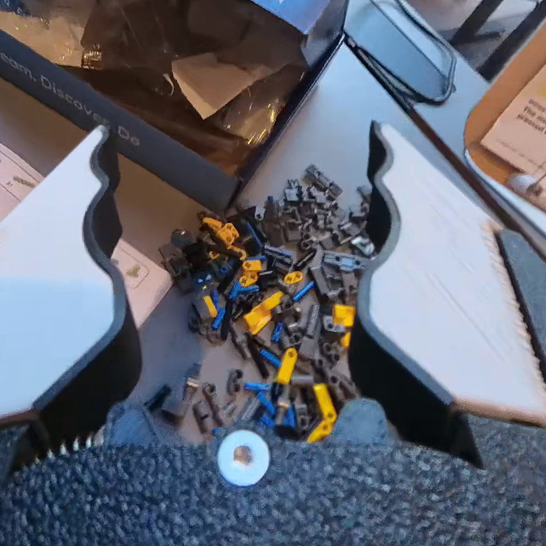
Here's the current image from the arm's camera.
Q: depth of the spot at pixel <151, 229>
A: About 332 mm from the camera.
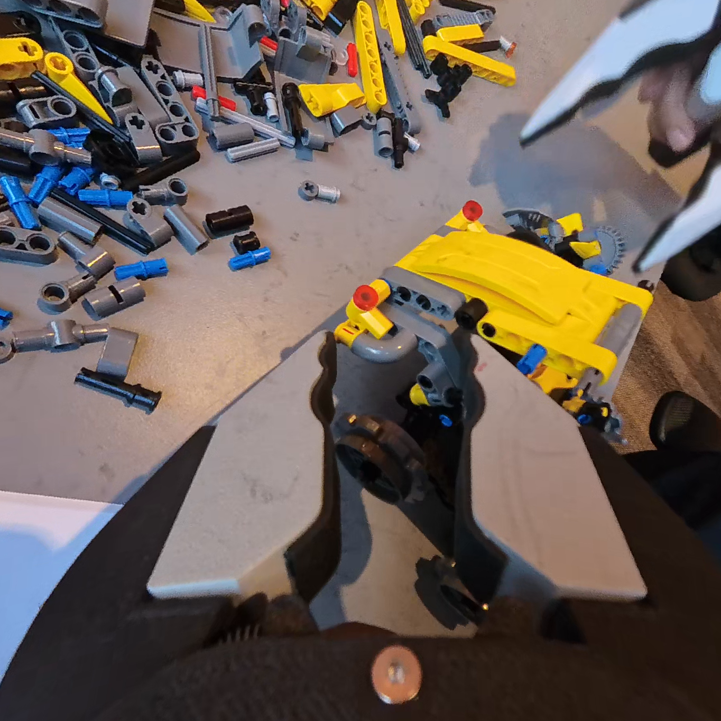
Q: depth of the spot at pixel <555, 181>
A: About 283 mm from the camera.
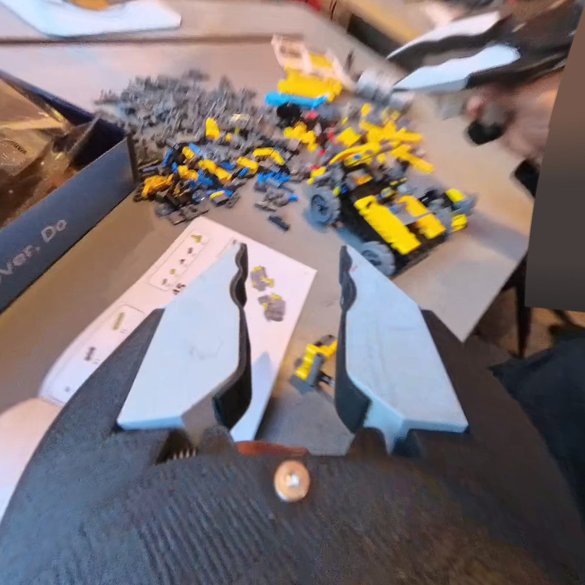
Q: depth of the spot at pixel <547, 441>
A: About 224 mm from the camera.
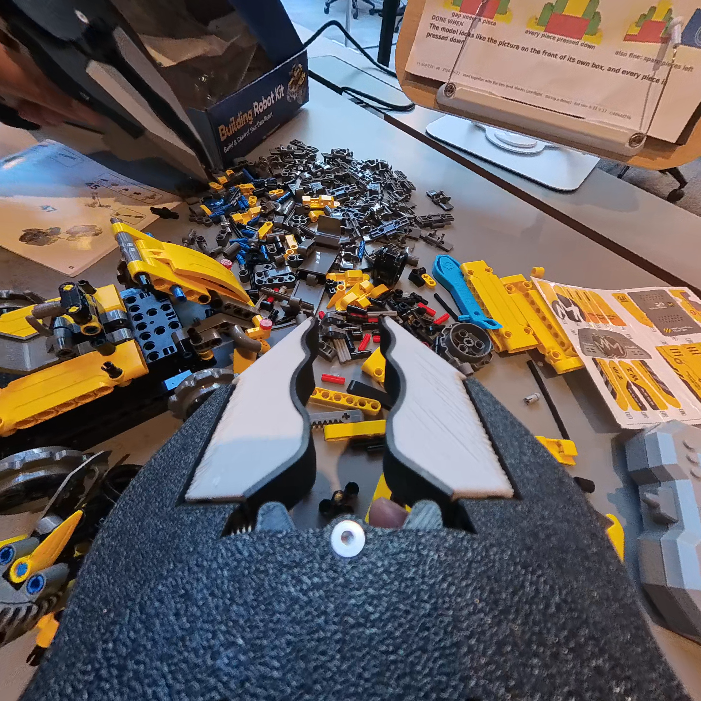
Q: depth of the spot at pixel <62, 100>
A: About 215 mm from the camera.
